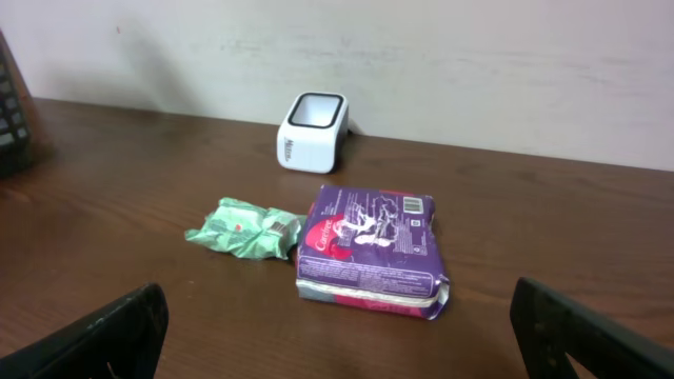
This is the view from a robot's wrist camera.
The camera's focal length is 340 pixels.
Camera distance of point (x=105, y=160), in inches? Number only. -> 21.5
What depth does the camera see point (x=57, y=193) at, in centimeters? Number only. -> 46.2
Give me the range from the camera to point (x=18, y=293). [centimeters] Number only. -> 31.3
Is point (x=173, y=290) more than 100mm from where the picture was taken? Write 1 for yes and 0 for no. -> 1
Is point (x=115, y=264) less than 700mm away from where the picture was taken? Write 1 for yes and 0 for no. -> 1
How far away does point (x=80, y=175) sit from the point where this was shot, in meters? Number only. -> 0.505
